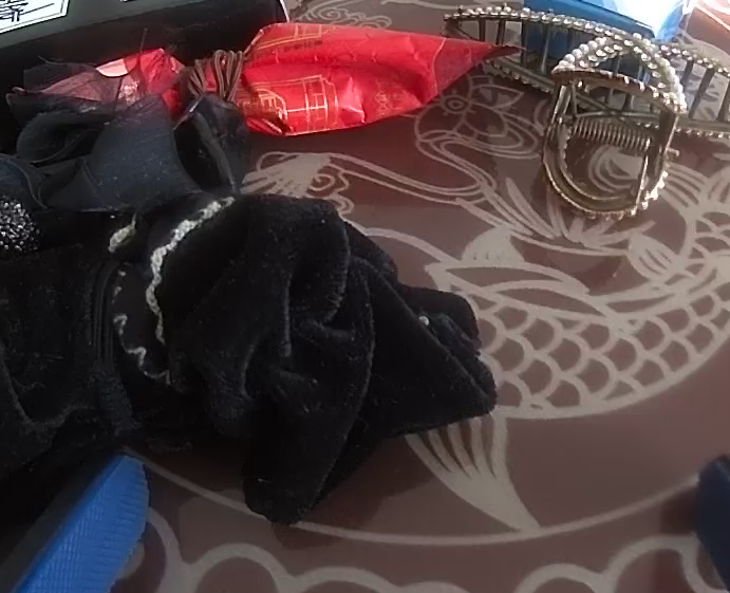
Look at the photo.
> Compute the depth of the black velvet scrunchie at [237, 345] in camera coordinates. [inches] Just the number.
3.8
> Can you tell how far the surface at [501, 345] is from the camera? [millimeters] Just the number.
127
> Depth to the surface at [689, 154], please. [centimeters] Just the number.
15.4
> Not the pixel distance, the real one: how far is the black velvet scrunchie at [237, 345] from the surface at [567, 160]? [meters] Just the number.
0.097
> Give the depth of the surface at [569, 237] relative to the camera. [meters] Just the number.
0.141
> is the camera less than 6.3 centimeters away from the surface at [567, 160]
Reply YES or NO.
NO
